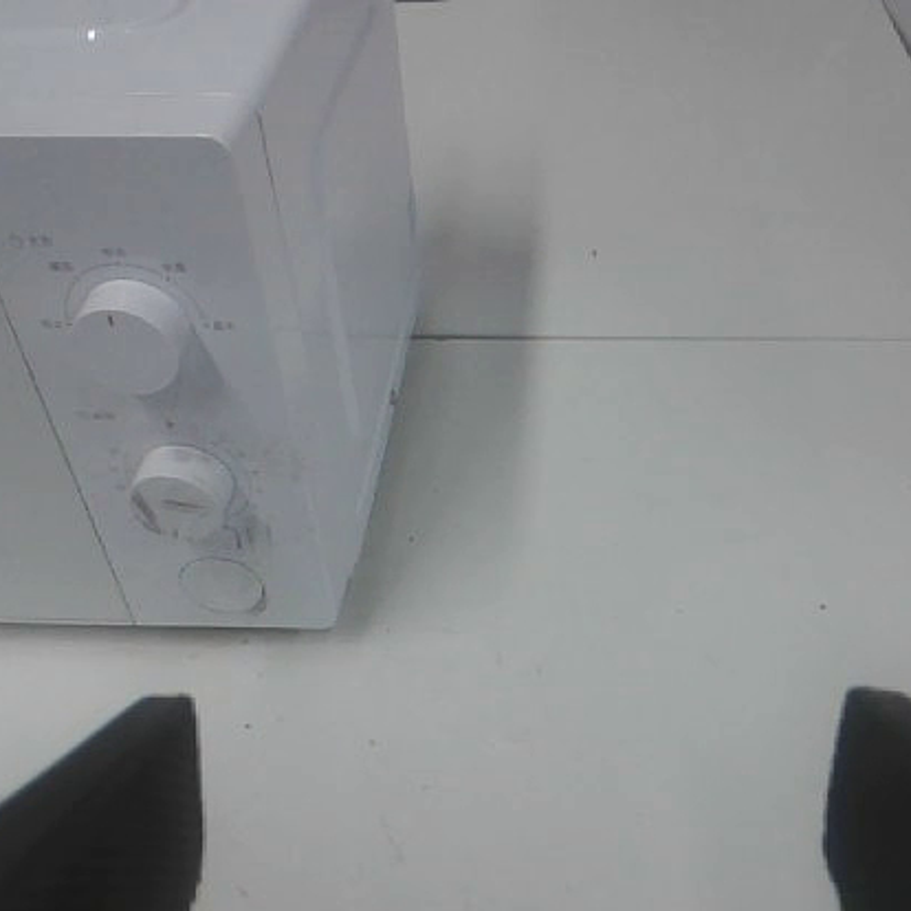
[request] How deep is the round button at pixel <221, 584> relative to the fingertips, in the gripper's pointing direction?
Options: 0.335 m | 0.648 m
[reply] 0.335 m
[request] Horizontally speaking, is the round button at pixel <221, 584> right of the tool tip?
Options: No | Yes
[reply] No
